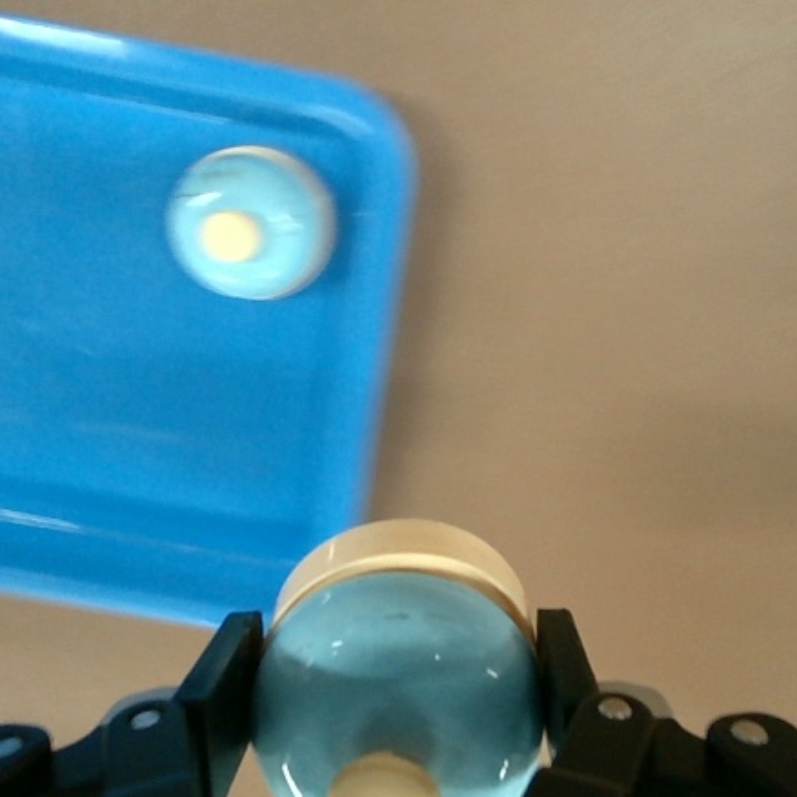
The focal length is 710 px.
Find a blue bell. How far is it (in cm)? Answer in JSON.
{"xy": [395, 686], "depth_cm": 12.2}
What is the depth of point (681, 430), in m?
0.338
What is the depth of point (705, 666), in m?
0.388
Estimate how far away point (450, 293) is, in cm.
31.8
